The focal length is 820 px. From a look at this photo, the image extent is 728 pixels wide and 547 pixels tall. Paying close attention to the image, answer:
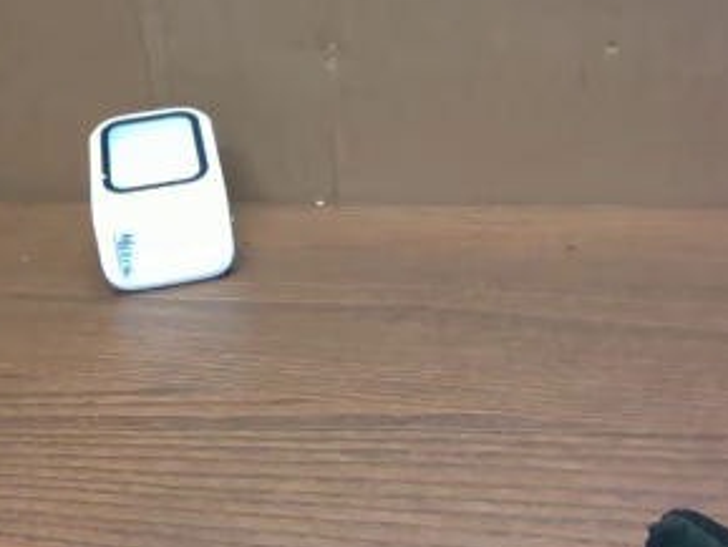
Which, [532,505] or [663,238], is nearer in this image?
[532,505]

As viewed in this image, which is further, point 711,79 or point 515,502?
point 711,79

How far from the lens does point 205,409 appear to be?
42.0 cm

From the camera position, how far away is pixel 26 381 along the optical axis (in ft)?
1.470

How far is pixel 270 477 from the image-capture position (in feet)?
1.221

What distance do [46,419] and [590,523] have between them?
0.878ft

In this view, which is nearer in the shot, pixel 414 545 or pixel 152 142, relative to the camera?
pixel 414 545

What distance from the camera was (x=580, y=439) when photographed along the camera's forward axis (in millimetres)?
390

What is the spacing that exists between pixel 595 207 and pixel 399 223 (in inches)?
5.53

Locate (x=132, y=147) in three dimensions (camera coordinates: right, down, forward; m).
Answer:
(-0.163, -0.089, 0.556)

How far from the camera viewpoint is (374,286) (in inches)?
20.79

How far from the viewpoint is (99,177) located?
0.536 metres

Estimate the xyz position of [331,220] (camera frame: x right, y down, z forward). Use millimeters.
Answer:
(-26, -40, 621)

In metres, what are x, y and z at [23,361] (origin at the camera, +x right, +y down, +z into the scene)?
(-0.203, 0.053, 0.467)

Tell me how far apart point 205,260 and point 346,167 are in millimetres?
155

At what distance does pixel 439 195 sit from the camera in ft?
2.078

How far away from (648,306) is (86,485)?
322 mm

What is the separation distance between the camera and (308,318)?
497mm

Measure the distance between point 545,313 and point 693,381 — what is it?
0.293 ft

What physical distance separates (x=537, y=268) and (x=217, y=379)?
8.63 inches

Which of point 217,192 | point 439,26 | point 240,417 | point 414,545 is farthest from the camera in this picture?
point 439,26

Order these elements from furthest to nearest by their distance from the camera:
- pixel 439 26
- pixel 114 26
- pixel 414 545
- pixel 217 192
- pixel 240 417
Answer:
pixel 114 26 > pixel 439 26 > pixel 217 192 > pixel 240 417 > pixel 414 545

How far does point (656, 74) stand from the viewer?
0.564 meters
